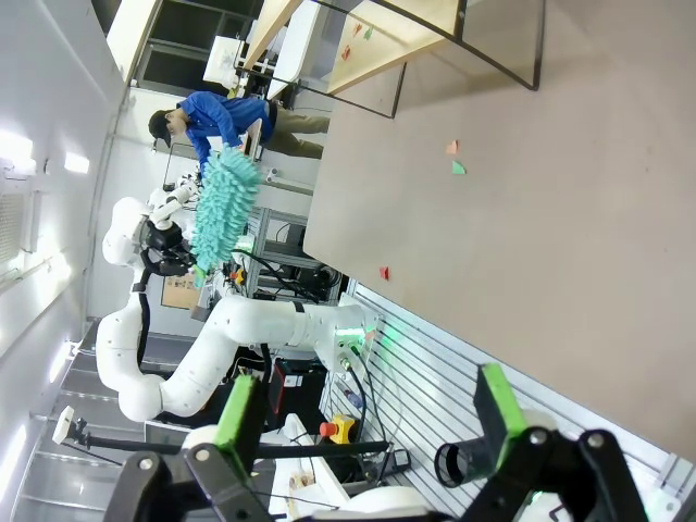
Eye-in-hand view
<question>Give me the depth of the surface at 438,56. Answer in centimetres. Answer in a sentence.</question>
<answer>The surface at 438,56 appears at a camera distance of 68.4 centimetres.</answer>
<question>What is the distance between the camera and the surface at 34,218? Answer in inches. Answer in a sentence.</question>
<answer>Seen from the camera, the surface at 34,218 lies at a depth of 102.1 inches.</answer>
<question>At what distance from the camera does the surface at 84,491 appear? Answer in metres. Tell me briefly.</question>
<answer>The depth of the surface at 84,491 is 2.279 metres.</answer>
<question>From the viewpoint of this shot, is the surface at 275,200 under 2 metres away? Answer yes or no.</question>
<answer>No.</answer>
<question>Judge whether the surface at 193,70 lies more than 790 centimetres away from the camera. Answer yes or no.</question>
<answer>No.</answer>
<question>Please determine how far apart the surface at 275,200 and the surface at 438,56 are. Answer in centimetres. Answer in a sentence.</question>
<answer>A straight line from the surface at 275,200 to the surface at 438,56 would be 294.7 centimetres long.</answer>
